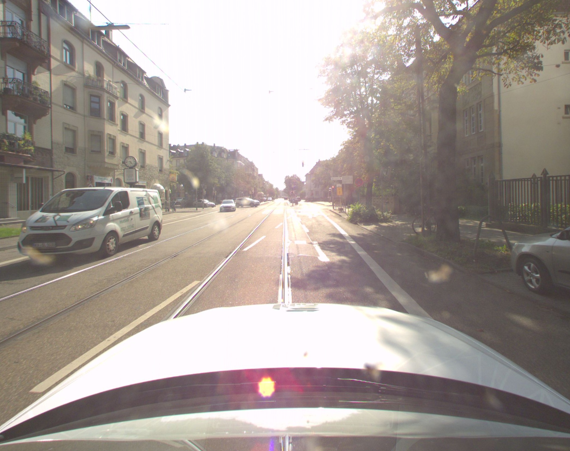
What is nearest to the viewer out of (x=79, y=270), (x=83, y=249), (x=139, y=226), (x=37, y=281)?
(x=37, y=281)

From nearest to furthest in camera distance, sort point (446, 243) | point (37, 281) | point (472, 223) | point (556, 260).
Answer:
point (556, 260) < point (37, 281) < point (446, 243) < point (472, 223)

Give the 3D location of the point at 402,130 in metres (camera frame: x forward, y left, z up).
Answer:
(17.29, -7.55, 5.97)

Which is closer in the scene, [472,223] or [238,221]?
[472,223]

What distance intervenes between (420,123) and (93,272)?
33.6 feet

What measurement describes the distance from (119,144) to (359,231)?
2733 cm

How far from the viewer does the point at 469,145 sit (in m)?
21.6

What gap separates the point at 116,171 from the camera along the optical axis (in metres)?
28.7

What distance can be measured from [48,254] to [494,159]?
24606 millimetres

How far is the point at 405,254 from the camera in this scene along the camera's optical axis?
783 cm

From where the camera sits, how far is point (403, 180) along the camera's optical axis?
18.7 metres

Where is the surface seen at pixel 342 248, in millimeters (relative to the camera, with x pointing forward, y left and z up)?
(8518, -1735, -672)

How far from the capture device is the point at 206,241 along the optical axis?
33.9 feet

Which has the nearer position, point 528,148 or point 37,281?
point 37,281

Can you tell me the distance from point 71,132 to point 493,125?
32.4 metres

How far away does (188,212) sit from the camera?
3497 centimetres

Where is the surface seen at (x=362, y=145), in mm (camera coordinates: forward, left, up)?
(17211, -4922, 4966)

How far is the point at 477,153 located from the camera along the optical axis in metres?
20.8

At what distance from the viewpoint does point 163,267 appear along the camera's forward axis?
652cm

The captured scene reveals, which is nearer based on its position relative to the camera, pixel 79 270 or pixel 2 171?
pixel 79 270

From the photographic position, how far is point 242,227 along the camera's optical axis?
48.2 ft

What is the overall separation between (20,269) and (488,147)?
2538 centimetres

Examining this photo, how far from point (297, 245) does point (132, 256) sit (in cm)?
470
